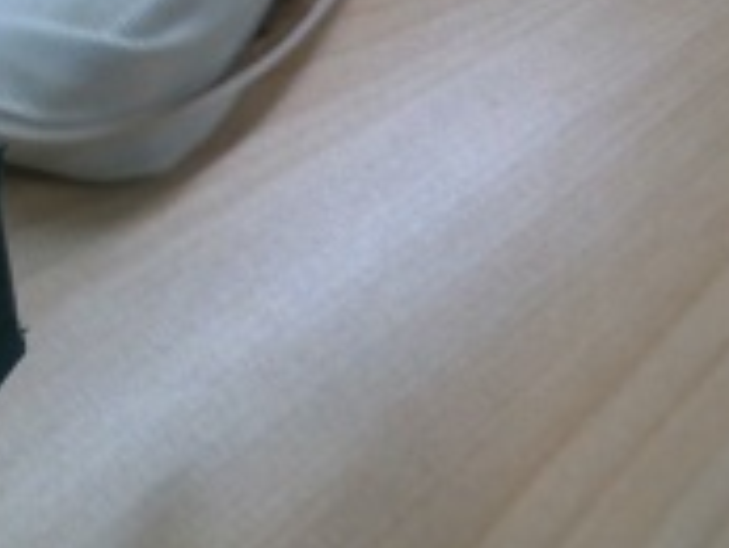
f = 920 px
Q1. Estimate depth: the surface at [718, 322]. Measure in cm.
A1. 18.8 cm.

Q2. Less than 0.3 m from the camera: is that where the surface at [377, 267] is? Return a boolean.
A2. True

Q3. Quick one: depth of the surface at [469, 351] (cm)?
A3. 18.0 cm.

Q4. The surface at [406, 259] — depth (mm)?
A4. 185 mm.

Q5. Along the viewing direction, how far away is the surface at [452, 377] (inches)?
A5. 7.0 in.

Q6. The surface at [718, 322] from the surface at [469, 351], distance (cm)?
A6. 5.3 cm.

